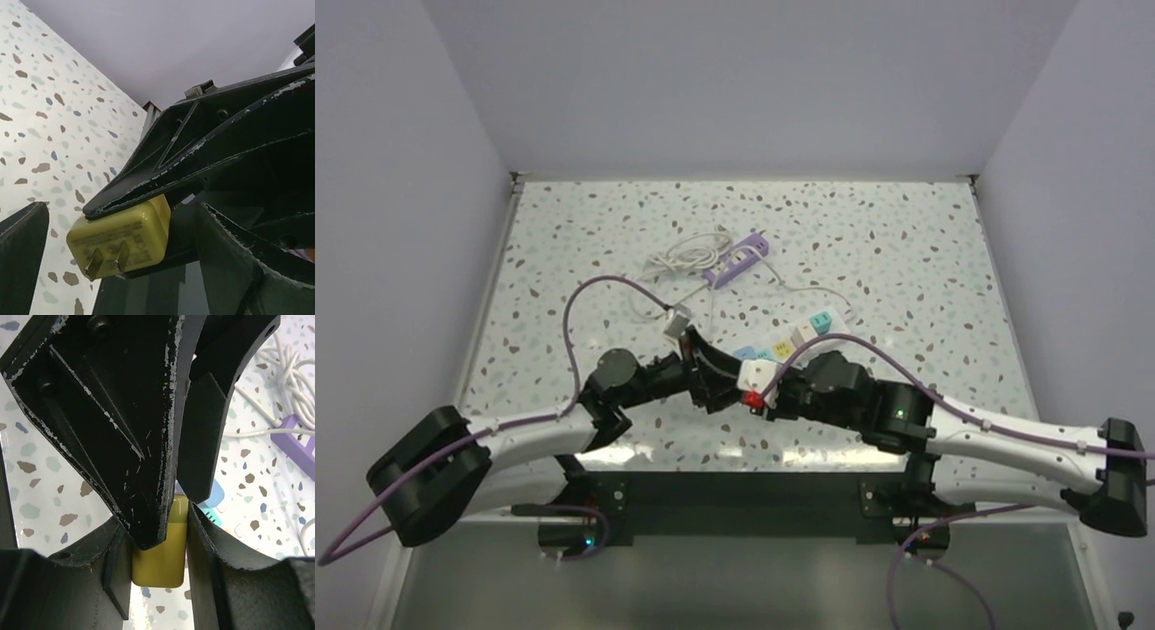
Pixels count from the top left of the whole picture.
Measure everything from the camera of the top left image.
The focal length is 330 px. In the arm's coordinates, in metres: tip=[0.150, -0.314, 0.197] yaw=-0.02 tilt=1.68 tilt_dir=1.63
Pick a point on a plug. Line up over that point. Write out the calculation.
Plug: pixel (120, 240)
Going straight down, the gripper lands at: (120, 209)
Gap right in the image: about 0.002 m
Gap up in the image: about -0.015 m
Image right, in the arm's axes = (cos(yaw), sin(yaw)) = (cos(-0.02), sin(-0.02)) = (1.000, -0.020)
Image up, in the arm's axes = (-sin(yaw), cos(yaw)) = (0.020, 1.000)
Move = gap right * image right + gap up * image up = 0.002 * (1.000, -0.020) + (-0.015) * (0.020, 1.000) = (0.002, -0.015) m
New position = tip + move = (0.150, -0.314) + (0.002, -0.015) = (0.152, -0.329) m
Distance to move = sqrt(0.002^2 + (-0.015)^2) = 0.015 m
Already lined up (within 0.02 m)? 0.015 < 0.02, so yes
